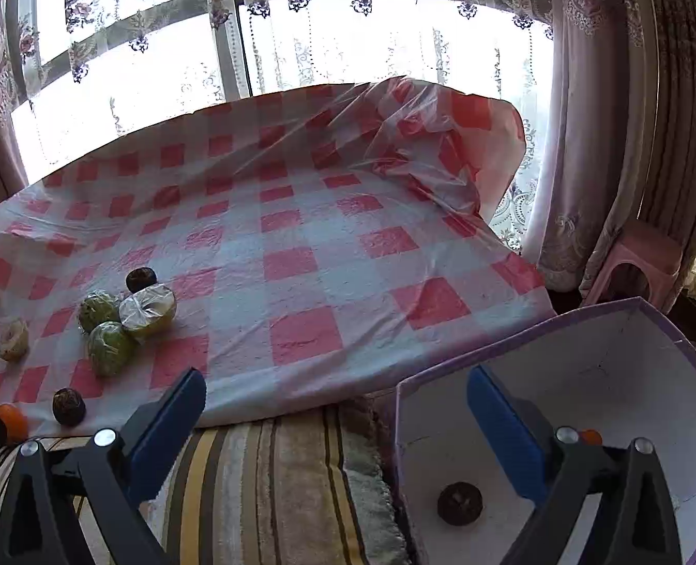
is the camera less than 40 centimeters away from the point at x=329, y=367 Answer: Yes
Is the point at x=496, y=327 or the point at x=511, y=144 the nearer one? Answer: The point at x=496, y=327
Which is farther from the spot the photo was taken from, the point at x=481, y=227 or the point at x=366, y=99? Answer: The point at x=366, y=99
